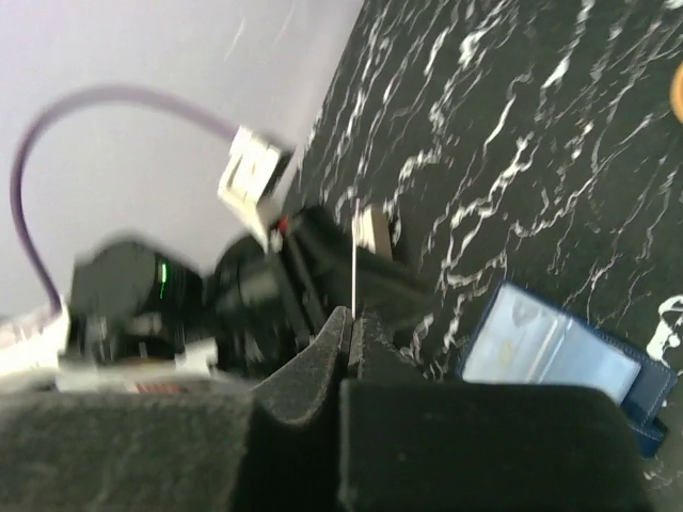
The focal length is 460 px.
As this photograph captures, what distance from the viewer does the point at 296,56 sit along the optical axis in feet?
2.376

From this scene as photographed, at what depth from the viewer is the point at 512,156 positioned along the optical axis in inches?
16.93

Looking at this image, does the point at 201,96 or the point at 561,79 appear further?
the point at 201,96

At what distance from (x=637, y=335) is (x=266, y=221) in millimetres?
278

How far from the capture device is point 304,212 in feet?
1.181

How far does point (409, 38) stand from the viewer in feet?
1.926

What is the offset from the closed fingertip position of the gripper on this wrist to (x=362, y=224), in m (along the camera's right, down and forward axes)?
(0.021, -0.056, 0.399)

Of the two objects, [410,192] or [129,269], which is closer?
[129,269]

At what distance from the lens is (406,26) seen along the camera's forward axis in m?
0.597

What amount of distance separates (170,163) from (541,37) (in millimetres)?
531

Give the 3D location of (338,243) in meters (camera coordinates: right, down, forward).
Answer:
(-0.001, -0.009, 0.353)

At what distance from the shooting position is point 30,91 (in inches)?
23.34

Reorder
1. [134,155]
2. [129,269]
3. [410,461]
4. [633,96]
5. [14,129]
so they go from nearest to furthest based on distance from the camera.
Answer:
[410,461]
[129,269]
[633,96]
[14,129]
[134,155]

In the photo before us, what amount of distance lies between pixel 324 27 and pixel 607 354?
63.0cm

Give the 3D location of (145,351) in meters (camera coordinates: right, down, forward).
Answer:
(-0.147, 0.072, 0.360)

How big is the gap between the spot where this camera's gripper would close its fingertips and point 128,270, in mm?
202

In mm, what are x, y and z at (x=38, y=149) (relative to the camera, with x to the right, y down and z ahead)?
(-387, -137, 624)

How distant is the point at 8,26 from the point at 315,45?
386 mm

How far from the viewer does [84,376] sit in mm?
397

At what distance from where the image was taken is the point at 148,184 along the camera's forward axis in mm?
708

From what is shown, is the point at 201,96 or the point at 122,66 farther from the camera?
the point at 201,96

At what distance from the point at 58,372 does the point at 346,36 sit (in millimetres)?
581

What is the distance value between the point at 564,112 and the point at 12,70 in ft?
2.032

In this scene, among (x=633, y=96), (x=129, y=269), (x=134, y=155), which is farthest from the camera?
(x=134, y=155)

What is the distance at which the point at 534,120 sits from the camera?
418mm

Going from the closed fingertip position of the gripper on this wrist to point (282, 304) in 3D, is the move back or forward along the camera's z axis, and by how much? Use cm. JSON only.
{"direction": "forward", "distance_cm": 18.2}

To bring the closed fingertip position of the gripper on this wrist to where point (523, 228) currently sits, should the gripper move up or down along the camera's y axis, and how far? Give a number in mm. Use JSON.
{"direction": "up", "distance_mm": 44}
